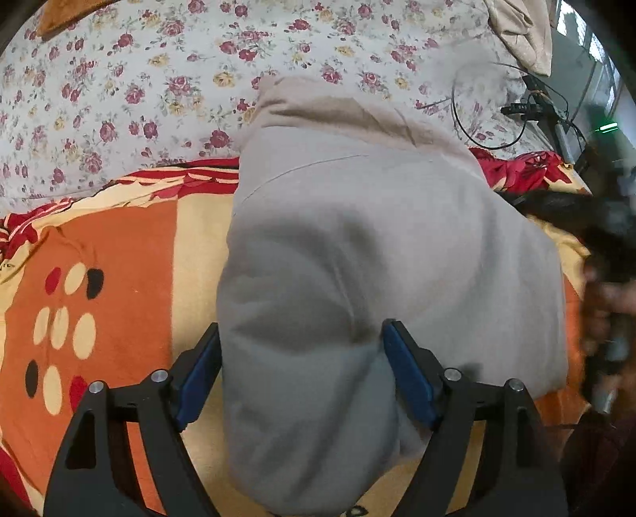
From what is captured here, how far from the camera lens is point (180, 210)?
0.220 m

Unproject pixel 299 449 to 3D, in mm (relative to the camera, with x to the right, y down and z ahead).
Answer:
(-3, 71, 73)

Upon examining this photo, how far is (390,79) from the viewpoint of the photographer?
0.282 m

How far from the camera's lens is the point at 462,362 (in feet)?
0.328

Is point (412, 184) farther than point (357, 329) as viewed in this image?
Yes

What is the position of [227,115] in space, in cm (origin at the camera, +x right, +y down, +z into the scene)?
(-9.6, -17.7, 25.0)

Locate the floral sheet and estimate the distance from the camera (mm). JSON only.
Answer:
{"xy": [139, 92], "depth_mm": 200}

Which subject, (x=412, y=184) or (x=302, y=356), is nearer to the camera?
(x=302, y=356)

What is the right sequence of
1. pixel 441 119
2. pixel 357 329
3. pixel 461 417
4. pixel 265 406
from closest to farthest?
pixel 461 417 < pixel 265 406 < pixel 357 329 < pixel 441 119

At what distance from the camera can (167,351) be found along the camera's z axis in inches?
5.17

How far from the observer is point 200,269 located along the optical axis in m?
0.176

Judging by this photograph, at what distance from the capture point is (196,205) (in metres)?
0.226

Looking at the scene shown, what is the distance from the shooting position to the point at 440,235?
0.126 m

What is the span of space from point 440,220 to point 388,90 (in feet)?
0.928

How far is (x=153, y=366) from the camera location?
0.123 m

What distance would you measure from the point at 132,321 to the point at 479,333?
8.77 inches

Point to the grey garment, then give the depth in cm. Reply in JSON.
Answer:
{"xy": [358, 278], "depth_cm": 11.0}

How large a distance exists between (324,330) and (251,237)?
0.053 meters

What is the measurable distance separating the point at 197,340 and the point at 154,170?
237 millimetres
